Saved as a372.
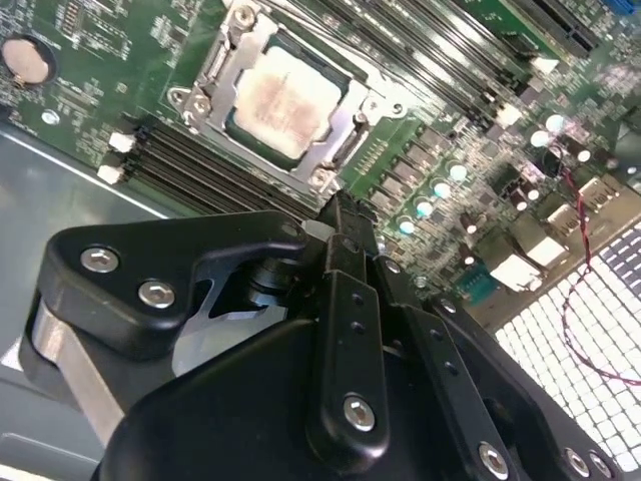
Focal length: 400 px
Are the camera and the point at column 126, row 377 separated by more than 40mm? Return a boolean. true
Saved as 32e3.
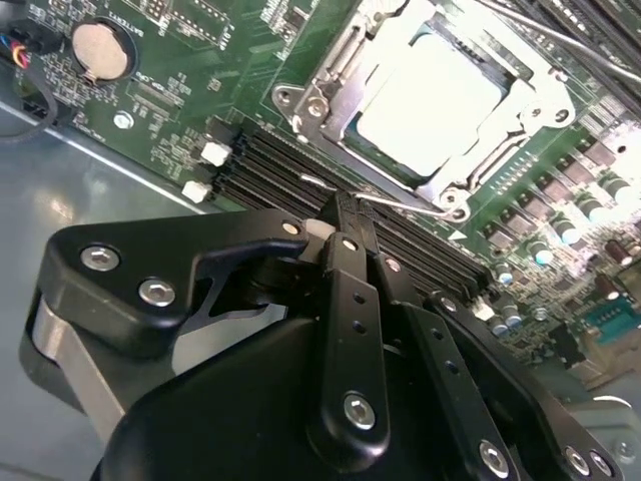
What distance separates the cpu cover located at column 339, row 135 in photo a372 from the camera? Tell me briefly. 198mm, roughly.
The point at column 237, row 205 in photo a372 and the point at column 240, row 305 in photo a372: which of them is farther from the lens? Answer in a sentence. The point at column 237, row 205 in photo a372 is further away.
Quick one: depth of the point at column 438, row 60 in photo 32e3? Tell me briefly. Approximately 139mm.
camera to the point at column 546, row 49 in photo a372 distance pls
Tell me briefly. The depth is 154mm.
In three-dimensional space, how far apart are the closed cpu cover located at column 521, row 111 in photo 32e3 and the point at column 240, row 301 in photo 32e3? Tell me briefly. Roughly 125mm.
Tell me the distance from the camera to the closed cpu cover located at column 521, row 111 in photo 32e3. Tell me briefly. 150mm, roughly.
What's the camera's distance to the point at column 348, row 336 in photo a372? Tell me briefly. That's 78mm.
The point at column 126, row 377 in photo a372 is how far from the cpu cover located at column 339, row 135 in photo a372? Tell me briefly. Somewhere around 158mm.
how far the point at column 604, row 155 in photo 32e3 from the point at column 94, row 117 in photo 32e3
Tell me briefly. 209mm or so.
